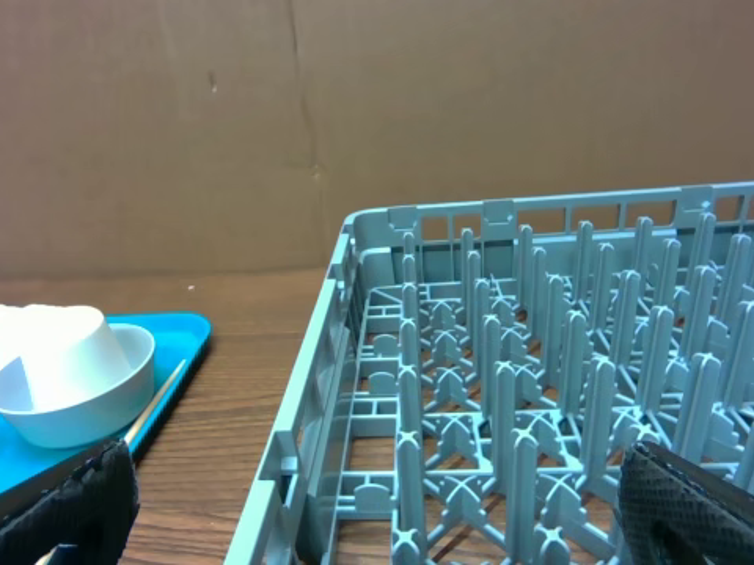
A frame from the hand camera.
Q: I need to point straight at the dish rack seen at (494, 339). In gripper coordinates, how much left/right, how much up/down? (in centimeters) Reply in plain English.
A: To center the dish rack seen at (494, 339) on the tool axis, the gripper moves 7.4 cm right and 9.8 cm down.
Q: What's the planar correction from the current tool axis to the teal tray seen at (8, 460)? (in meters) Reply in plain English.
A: The sideways and vertical offset from the gripper's axis to the teal tray seen at (8, 460) is 0.273 m left and 0.205 m down.
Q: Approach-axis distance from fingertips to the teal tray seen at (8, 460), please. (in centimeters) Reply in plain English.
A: Only counting the approach direction, the teal tray seen at (8, 460) is forward of the fingertip plane by 21.0 cm.
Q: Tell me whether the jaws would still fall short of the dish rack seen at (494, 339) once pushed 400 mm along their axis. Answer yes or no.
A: No.
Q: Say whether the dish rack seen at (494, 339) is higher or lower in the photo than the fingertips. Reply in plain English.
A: The dish rack seen at (494, 339) is higher in the photo.
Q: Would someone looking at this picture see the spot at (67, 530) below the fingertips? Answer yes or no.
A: Yes.
